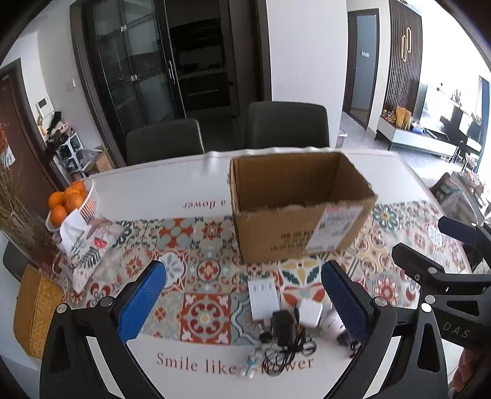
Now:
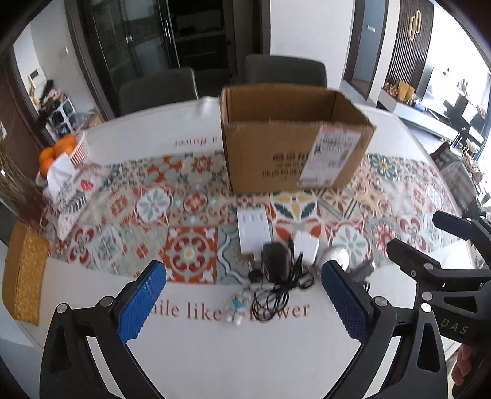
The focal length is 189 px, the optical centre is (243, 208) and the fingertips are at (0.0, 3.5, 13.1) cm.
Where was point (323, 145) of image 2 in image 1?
[327, 222]
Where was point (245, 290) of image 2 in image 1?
[257, 350]
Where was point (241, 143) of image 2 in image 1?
[251, 228]
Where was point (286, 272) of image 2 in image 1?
[293, 337]
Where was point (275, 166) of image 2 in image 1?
[282, 242]
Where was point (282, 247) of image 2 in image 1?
[289, 316]
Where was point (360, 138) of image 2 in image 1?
[362, 210]
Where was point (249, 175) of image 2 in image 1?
[259, 250]
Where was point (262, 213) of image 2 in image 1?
[271, 282]
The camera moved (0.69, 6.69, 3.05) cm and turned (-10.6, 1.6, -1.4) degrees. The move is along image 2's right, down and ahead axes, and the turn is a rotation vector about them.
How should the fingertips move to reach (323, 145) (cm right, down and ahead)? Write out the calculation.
Match in image 1: (327, 222)
Lens distortion: too large to triangulate
Depth by eye ≈ 25.4 cm
Right of the camera ≈ 12.0 cm
Down from the camera ≈ -9.5 cm
From the fingertips = (right, down, depth) − fingertips = (12.0, -9.5, 25.4) − (0.0, 3.5, 13.1) = (12.0, -13.0, 12.3) cm
Would closing now pinch that exact spot? no
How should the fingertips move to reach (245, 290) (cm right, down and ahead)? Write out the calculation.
Match in image 1: (257, 350)
Lens distortion: too large to triangulate
Depth by eye ≈ 26.7 cm
Right of the camera ≈ 0.3 cm
Down from the camera ≈ 12.4 cm
From the fingertips = (right, down, depth) − fingertips = (0.3, 12.4, 26.7) − (0.0, 3.5, 13.1) = (0.3, 8.9, 13.6) cm
Would closing now pinch that exact spot? no
